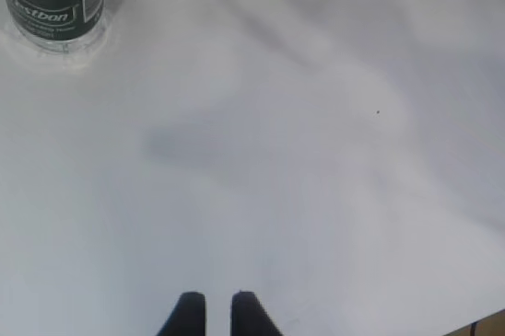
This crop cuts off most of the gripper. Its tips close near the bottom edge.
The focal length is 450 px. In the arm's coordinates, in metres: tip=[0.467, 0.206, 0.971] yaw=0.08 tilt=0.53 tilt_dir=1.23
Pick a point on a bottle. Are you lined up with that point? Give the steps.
Bottle: at (65, 27)
Spot straight below the gripper: (146, 282)
Error right in the image ≈ -0.057 m
Error up in the image ≈ 0.155 m
Image right, in the arm's axes = (cos(yaw), sin(yaw)) = (cos(0.08), sin(0.08)) = (0.997, 0.080)
Image up, in the arm's axes = (-sin(yaw), cos(yaw)) = (-0.080, 0.997)
Move = error right × image right + error up × image up = -0.057 × (0.997, 0.080) + 0.155 × (-0.080, 0.997) = (-0.069, 0.150) m
Target = tip + move = (0.467, 0.206) + (-0.069, 0.150) = (0.398, 0.356) m
Distance to move = √((-0.069)² + 0.150²) = 0.165 m
Lined up (within 0.02 m)? 0.165 ≥ 0.02, so no
